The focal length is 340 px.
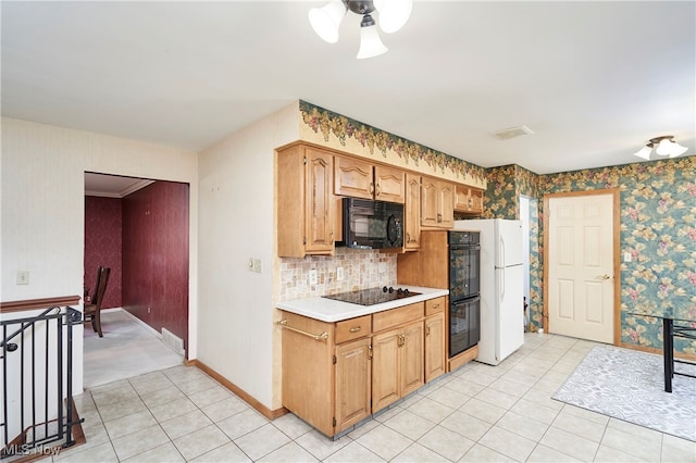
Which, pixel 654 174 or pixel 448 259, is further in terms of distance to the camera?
pixel 654 174

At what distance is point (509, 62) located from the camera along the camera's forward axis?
2029 mm

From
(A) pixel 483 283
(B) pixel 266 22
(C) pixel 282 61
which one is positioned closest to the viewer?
(B) pixel 266 22

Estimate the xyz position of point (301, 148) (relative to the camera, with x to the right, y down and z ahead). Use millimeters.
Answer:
(-359, -647, 2641)

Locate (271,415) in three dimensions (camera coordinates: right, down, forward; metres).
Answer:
(-0.61, 1.47, 2.71)

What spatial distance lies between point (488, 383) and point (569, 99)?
2.66 m

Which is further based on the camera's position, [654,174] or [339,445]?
[654,174]

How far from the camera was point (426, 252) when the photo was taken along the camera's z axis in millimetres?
3688

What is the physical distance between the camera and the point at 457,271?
3611mm

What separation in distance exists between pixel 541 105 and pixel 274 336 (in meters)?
2.82

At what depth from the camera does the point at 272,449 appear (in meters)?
2.32

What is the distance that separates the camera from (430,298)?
3.26m

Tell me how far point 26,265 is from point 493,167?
540cm

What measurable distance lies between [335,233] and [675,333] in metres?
3.55

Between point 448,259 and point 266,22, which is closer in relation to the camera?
point 266,22

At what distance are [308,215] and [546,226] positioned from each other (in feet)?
13.9

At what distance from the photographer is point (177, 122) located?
2996 mm

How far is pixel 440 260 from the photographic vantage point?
3559mm

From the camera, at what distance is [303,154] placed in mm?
2645

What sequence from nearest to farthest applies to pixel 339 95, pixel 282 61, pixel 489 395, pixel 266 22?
pixel 266 22, pixel 282 61, pixel 339 95, pixel 489 395

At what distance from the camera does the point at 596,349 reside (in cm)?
445

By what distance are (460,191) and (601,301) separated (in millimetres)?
2558

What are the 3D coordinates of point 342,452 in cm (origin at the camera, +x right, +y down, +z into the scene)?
(-4, 148, 227)
